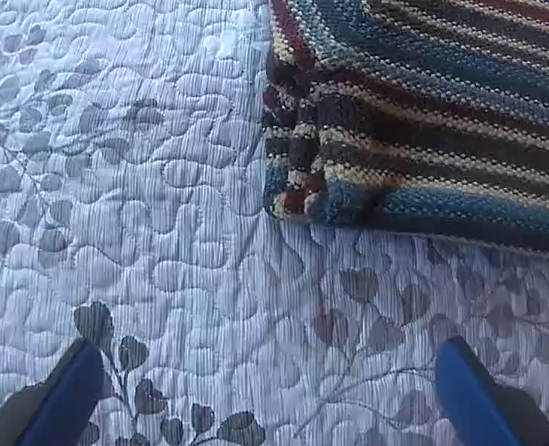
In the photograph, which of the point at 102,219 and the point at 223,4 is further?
the point at 223,4

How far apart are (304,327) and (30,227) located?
19.7 centimetres

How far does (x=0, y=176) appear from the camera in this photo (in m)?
0.288

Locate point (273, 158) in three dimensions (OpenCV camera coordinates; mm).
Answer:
(-1, -45, 317)

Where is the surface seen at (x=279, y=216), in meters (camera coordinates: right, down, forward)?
(0.003, -0.004, 0.304)

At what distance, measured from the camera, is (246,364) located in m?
0.283

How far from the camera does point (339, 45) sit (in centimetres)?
26.3

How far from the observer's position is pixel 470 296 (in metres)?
0.317

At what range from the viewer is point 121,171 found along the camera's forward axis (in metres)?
0.304

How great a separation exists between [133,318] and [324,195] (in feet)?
0.466

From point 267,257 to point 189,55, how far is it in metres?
0.166

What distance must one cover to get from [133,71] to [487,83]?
0.262 m

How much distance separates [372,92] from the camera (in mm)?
275

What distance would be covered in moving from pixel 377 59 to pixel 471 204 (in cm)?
11.3

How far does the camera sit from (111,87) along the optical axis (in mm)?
318

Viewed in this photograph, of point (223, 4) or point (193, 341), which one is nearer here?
point (193, 341)

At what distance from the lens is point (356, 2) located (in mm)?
277

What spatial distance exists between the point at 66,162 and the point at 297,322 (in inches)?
7.68

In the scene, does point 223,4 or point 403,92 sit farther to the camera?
point 223,4

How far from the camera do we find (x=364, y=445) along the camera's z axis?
0.920ft

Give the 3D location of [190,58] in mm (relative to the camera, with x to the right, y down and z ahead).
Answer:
(-64, -127, 333)
